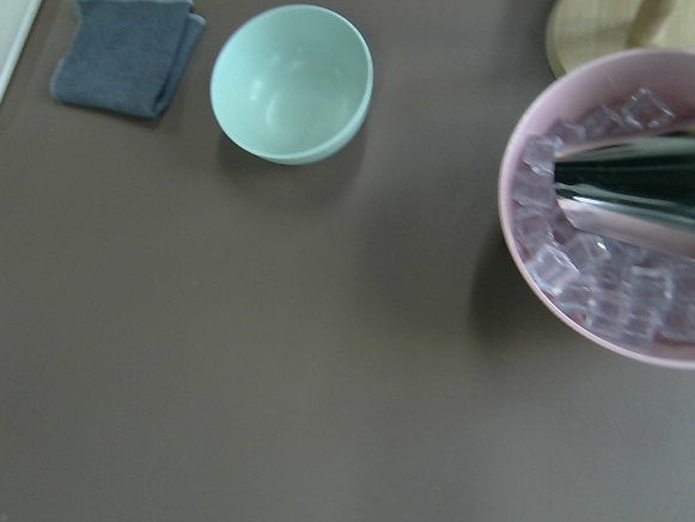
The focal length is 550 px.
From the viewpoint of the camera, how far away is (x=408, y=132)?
457 millimetres

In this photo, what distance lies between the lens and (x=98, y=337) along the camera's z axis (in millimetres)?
470

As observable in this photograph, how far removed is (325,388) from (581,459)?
189 millimetres

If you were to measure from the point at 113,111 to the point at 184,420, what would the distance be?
289 mm

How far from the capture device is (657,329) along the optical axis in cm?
33.1

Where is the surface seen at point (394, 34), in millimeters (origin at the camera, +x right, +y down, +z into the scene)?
(40, -197, 477)

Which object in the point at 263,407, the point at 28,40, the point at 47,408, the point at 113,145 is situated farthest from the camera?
the point at 28,40

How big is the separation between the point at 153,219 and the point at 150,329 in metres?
0.095

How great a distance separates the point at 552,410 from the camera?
39.4 cm

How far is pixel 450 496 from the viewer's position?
395 mm

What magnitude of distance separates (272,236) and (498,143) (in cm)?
19.9

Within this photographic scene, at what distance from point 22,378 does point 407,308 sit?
0.333 meters

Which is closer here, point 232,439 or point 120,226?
point 232,439

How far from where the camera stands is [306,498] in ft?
1.354

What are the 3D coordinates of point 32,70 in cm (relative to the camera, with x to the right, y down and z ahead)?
(-30.8, -18.7, 54.2)

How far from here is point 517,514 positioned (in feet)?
1.263

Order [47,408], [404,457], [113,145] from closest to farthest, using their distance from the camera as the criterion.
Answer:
[404,457] → [47,408] → [113,145]

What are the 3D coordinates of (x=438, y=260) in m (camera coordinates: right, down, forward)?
(0.071, -0.001, 0.431)

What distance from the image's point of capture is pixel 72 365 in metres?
0.469

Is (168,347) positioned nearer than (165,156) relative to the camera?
Yes

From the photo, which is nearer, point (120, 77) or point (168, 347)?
point (168, 347)

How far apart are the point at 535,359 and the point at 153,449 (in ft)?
0.993

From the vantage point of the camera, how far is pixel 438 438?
405 mm
